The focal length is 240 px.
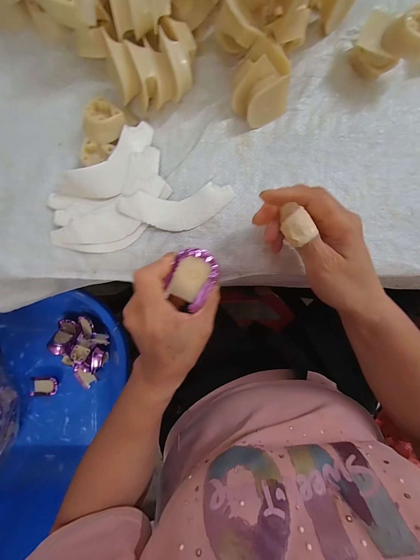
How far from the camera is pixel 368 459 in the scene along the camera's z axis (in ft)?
0.62

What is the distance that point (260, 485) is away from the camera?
17.6 cm

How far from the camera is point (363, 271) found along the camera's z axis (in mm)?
179

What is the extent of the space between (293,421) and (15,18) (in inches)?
19.11

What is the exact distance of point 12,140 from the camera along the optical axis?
0.793 ft

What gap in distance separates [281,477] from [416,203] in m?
0.30

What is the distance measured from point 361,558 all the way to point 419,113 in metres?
0.40

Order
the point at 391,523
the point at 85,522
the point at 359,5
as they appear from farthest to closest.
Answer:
the point at 359,5 > the point at 85,522 > the point at 391,523

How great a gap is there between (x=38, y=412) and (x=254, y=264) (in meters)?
0.58

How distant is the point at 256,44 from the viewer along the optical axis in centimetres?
20.7

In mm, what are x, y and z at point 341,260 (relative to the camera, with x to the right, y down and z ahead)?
(95, -14, 171)

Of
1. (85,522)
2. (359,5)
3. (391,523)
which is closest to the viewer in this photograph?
(391,523)

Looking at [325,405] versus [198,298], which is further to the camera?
[325,405]

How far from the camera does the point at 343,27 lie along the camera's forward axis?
24.7cm

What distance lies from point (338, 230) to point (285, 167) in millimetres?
122

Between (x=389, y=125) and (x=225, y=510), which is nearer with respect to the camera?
(x=225, y=510)

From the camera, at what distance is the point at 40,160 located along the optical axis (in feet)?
0.80

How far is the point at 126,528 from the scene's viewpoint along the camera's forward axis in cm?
19.0

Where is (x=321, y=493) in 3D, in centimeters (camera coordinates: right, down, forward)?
(8.3, 16.0, 17.7)

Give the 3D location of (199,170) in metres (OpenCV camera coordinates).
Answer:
(-0.011, -0.115, 0.249)

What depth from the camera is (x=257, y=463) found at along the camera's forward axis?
0.19 metres

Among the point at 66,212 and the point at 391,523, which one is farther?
the point at 66,212

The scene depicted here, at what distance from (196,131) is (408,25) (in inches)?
8.02
